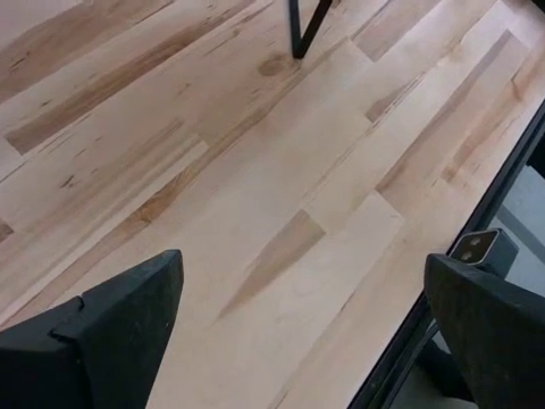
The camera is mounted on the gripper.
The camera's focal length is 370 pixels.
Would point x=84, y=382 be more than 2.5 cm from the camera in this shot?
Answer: yes
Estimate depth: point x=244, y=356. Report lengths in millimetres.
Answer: Around 279 mm.
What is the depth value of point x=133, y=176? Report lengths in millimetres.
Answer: Approximately 296 mm.
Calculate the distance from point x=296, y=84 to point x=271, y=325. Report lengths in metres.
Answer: roughly 0.230 m
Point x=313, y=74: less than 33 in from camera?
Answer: yes
